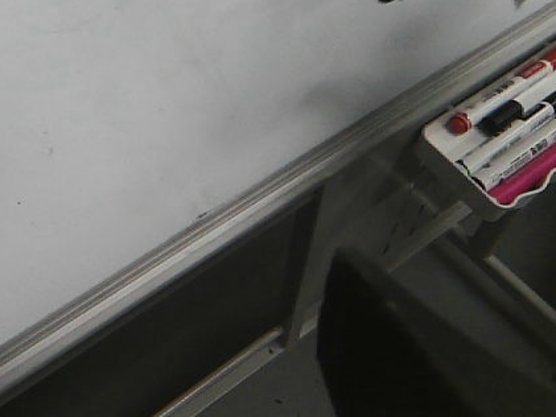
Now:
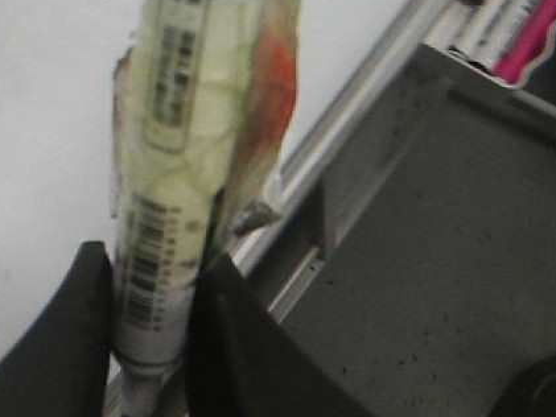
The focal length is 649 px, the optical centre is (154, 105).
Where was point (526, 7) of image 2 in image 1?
[533, 149]
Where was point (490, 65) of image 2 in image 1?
[488, 185]
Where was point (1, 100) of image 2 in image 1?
[109, 3]
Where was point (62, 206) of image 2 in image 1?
[119, 107]
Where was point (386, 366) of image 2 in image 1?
out of view
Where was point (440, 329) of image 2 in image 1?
out of view
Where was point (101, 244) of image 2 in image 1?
on the gripper
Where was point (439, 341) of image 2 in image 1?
out of view
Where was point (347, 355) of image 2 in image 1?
out of view
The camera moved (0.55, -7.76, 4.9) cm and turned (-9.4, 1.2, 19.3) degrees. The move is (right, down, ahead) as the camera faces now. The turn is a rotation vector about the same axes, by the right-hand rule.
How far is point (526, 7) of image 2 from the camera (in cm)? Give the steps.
Same point in image 1: (533, 149)
Lens distortion: small
Corrected for the turn = (533, 149) rotated by (9.4, -1.2, -19.3) degrees = (497, -82)
Parallax in y = -82 − 7 = -89 px
Pixels from centre = -82 − 105 = -187 px
Depth = (focal length × move down − pixels from centre × move ahead) ÷ parallax = (649 × (-7.76) − (-187) × 4.9) ÷ (-89) = (-5036.24 − (-916.3)) ÷ (-89) = -4119.94 ÷ (-89) = 46.3 cm
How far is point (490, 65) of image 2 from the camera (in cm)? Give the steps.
Same point in image 1: (488, 185)
Lens distortion: small
Corrected for the turn = (488, 185) rotated by (9.4, -1.2, -19.3) degrees = (463, -32)
Parallax in y = -32 − 65 = -97 px
Pixels from centre = -32 − 105 = -137 px
Depth = (focal length × move down − pixels from centre × move ahead) ÷ parallax = (649 × (-7.76) − (-137) × 4.9) ÷ (-97) = (-5036.24 − (-671.3)) ÷ (-97) = -4364.94 ÷ (-97) = 45.0 cm
